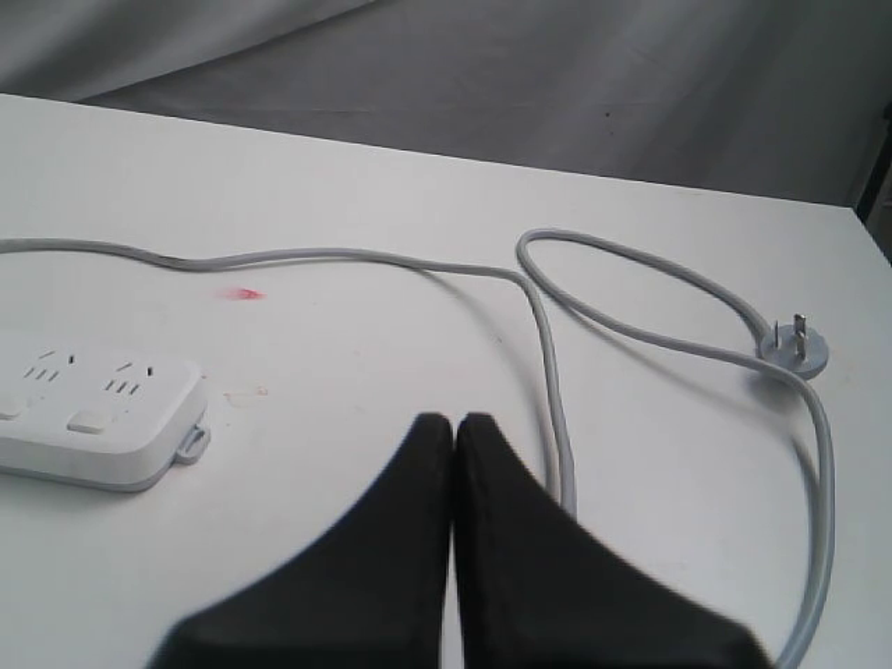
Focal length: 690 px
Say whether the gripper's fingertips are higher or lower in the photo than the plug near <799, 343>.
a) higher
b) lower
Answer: b
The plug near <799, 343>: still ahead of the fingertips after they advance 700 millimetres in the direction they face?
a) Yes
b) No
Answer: b
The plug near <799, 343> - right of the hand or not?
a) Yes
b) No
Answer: a
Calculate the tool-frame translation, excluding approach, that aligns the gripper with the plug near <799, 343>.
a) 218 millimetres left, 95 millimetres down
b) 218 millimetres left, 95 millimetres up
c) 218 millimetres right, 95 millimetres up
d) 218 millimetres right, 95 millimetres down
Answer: d
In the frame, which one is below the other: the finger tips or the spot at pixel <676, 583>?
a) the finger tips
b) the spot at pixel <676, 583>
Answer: b
